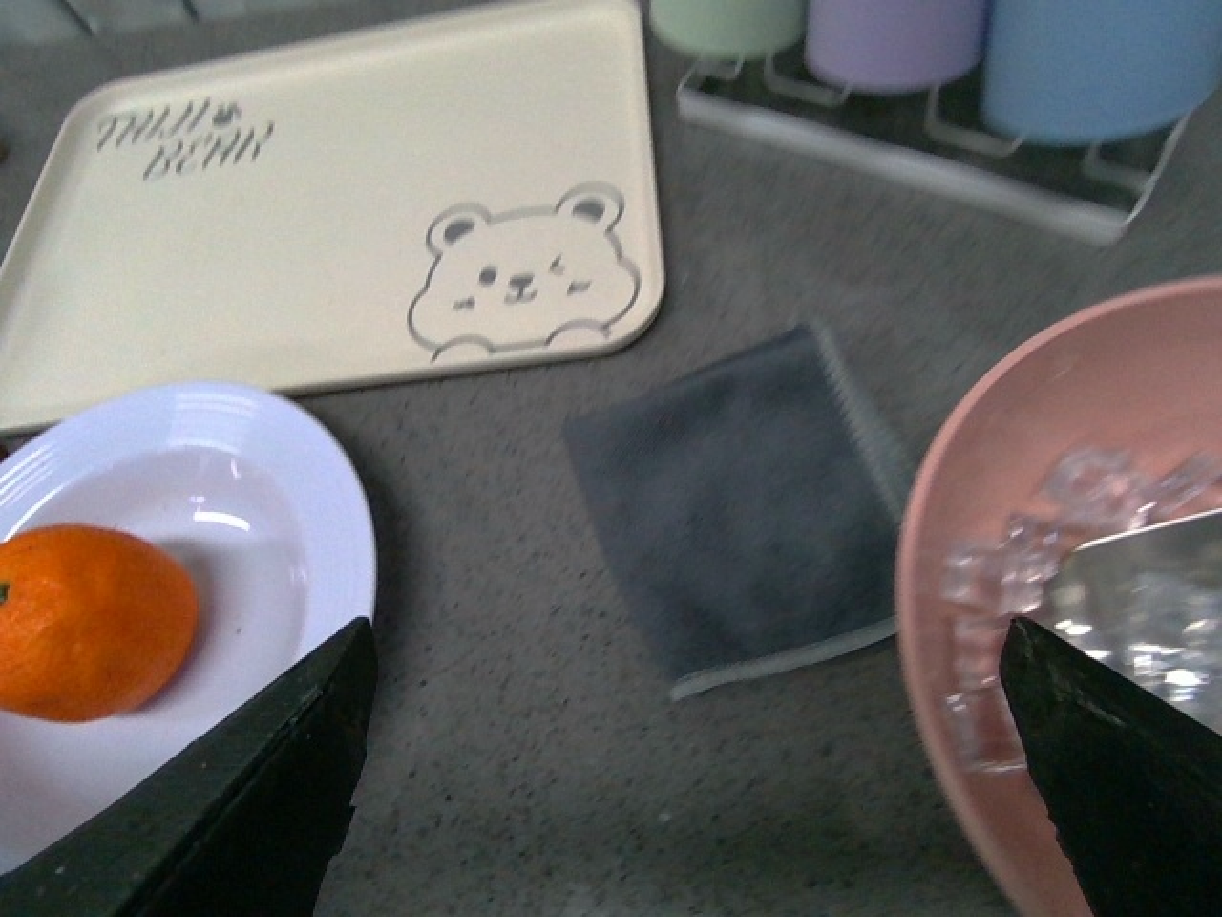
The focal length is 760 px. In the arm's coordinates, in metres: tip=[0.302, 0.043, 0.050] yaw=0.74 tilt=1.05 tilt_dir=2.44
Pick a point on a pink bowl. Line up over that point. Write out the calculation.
Pink bowl: at (1127, 373)
Going straight down, the gripper lands at: (748, 790)
Error right in the image ≈ 0.121 m
Error up in the image ≈ 0.105 m
Image right, in the arm's axes = (cos(yaw), sin(yaw)) = (cos(0.74), sin(0.74)) = (0.738, 0.674)
Image up, in the arm's axes = (-sin(yaw), cos(yaw)) = (-0.674, 0.738)
Move = error right * image right + error up * image up = 0.121 * (0.738, 0.674) + 0.105 * (-0.674, 0.738) = (0.019, 0.159) m
Goal = tip + move = (0.302, 0.043) + (0.019, 0.159) = (0.321, 0.202) m
Length of the move = sqrt(0.019^2 + 0.159^2) = 0.160 m
Lined up before the move (within 0.02 m)? 0.160 >= 0.02, so no
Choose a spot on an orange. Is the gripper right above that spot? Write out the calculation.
Orange: at (100, 610)
Going straight down, the gripper lands at: (748, 790)
Error right in the image ≈ -0.215 m
Error up in the image ≈ 0.053 m
Image right, in the arm's axes = (cos(yaw), sin(yaw)) = (cos(0.74), sin(0.74)) = (0.738, 0.674)
Image up, in the arm's axes = (-sin(yaw), cos(yaw)) = (-0.674, 0.738)
Move = error right * image right + error up * image up = -0.215 * (0.738, 0.674) + 0.053 * (-0.674, 0.738) = (-0.194, -0.106) m
Goal = tip + move = (0.302, 0.043) + (-0.194, -0.106) = (0.108, -0.063) m
Length of the move = sqrt((-0.194)^2 + (-0.106)^2) = 0.221 m
Lined up (within 0.02 m)? 0.221 >= 0.02, so no
